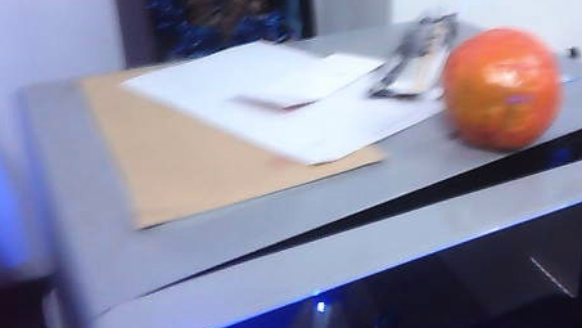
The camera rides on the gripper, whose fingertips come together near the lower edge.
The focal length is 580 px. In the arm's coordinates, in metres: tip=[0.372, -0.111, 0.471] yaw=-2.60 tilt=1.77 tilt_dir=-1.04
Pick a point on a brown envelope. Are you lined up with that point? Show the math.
Brown envelope: pixel (202, 161)
Spot straight below the gripper: below the picture
Error right in the picture ≈ -0.099 m
Error up in the picture ≈ 0.237 m
Picture right, in the arm's axes = (cos(yaw), sin(yaw)) = (cos(-2.60), sin(-2.60)) = (-0.857, -0.516)
Picture up, in the arm's axes = (-sin(yaw), cos(yaw)) = (0.516, -0.857)
Move = error right × picture right + error up × picture up = -0.099 × (-0.857, -0.516) + 0.237 × (0.516, -0.857) = (0.207, -0.152) m
Target = tip + move = (0.372, -0.111) + (0.207, -0.152) = (0.579, -0.263) m
Length of the move = √(0.207² + (-0.152)²) = 0.257 m
Lined up (within 0.02 m)? 0.257 ≥ 0.02, so no
